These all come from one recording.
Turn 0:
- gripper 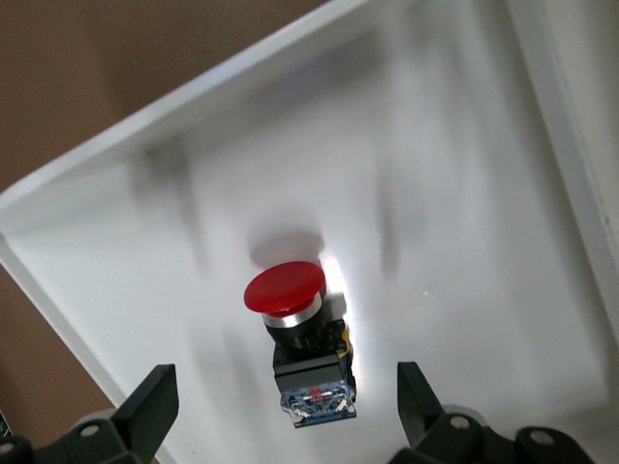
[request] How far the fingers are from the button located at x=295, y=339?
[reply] I'd put it at 0.6 inches.
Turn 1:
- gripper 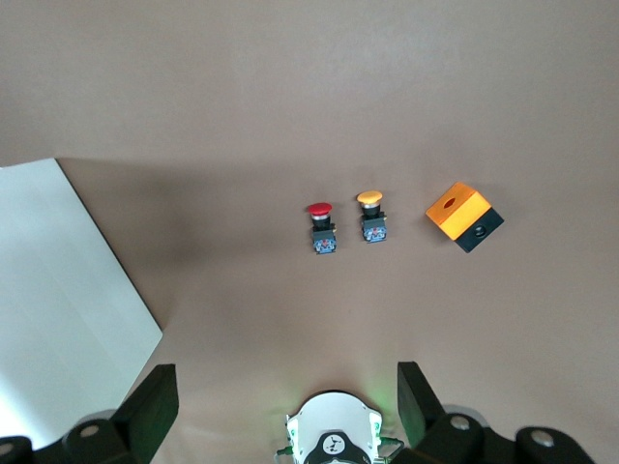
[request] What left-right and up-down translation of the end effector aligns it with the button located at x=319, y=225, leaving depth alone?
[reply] It needs 1.1 inches to the right and 0.9 inches up.
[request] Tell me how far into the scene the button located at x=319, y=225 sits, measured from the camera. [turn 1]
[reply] Roughly 23.5 inches.
